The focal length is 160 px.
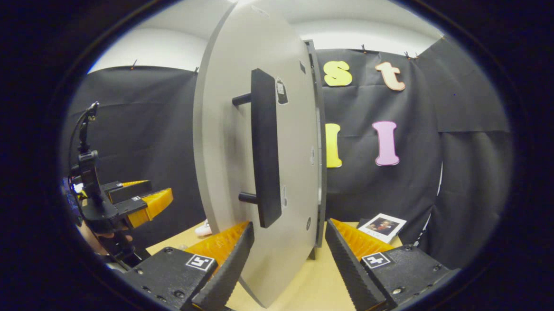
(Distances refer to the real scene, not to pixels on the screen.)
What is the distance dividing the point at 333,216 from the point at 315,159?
2.096 ft

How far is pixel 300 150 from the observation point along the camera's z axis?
290 mm

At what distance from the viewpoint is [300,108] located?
0.293m

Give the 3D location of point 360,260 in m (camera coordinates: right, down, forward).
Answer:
(0.053, 0.076, 0.063)

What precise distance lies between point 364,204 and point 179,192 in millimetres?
1116

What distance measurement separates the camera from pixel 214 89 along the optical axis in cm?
12.1

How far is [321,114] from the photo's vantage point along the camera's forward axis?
0.386m

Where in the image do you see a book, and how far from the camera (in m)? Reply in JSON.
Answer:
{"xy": [383, 225], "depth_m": 0.451}

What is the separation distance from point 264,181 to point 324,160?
0.303 metres

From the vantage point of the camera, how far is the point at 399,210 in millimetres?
640

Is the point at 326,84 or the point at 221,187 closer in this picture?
the point at 221,187

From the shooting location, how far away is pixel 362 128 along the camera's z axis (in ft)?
2.466

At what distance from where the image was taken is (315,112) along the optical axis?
1.262 feet

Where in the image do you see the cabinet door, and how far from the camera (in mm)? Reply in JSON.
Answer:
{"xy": [227, 170], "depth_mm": 138}

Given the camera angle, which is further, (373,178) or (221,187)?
(373,178)

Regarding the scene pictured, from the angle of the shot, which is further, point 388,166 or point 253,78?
point 388,166

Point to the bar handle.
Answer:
(267,146)

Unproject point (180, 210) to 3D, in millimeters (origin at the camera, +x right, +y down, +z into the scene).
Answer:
(-611, 372, 744)

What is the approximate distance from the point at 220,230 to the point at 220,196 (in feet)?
0.127

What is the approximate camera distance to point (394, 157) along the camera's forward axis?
66.8 cm
